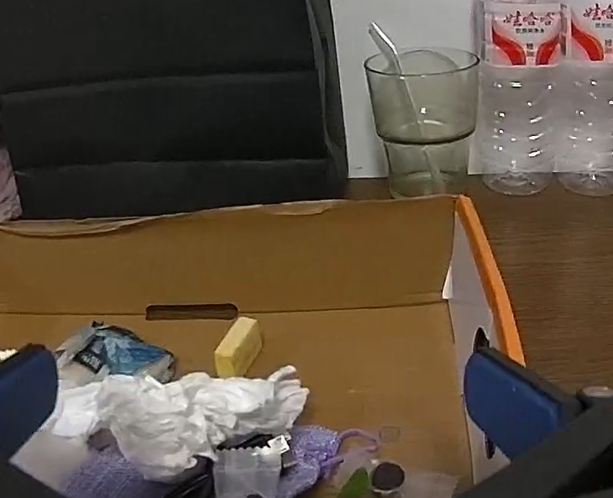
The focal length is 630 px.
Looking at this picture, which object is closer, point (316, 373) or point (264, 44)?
point (316, 373)

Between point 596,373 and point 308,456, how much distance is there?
0.158 m

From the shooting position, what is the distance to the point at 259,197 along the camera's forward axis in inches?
17.15

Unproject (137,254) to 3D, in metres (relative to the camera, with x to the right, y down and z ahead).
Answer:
(-0.100, 0.004, 0.361)

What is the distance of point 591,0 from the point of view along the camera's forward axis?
1.251ft

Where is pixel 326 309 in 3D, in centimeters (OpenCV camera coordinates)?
(1.2, 3.6, 36.9)

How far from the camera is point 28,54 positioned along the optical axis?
41.2 centimetres

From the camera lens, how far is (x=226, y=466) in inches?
8.27

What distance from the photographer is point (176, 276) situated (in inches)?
14.42

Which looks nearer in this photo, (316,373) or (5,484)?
(5,484)

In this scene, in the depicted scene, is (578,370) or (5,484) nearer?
(5,484)

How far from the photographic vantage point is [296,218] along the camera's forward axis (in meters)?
0.338

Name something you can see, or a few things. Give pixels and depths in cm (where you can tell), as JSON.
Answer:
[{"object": "clear packet", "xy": [248, 477]}, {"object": "crumpled tissue", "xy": [194, 410], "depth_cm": 21.3}]

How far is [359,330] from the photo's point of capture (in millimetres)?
351

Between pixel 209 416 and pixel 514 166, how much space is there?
13.42 inches

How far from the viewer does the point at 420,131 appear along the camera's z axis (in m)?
0.440

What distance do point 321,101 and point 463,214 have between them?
13.1cm

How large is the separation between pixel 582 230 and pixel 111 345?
1.057 feet
